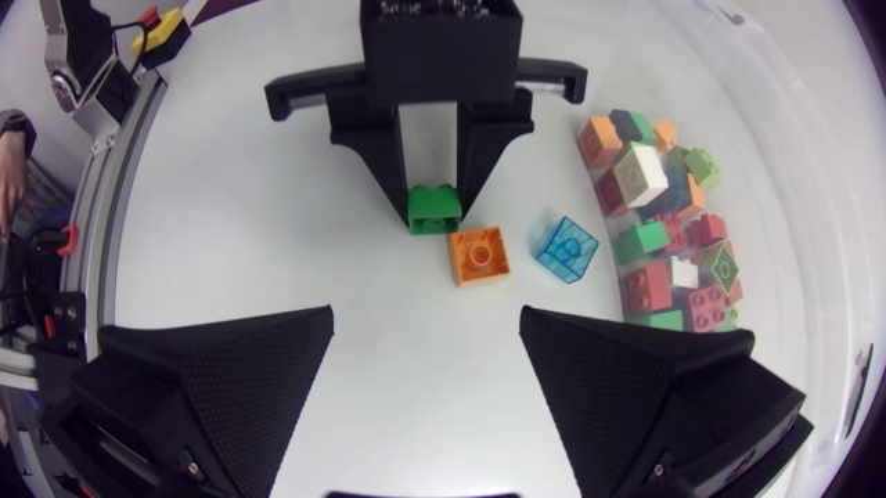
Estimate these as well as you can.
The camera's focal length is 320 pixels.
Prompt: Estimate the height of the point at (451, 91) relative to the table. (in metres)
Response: Around 0.140m.

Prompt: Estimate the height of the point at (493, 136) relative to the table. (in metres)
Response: Around 0.083m.

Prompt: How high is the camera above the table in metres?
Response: Around 0.202m.

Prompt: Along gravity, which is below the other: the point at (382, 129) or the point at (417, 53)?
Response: The point at (382, 129).

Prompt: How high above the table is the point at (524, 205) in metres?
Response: Around 0.000m.

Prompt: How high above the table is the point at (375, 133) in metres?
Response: Around 0.087m.

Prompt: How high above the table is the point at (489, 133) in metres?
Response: Around 0.085m.

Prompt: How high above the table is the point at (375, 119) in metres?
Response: Around 0.089m.

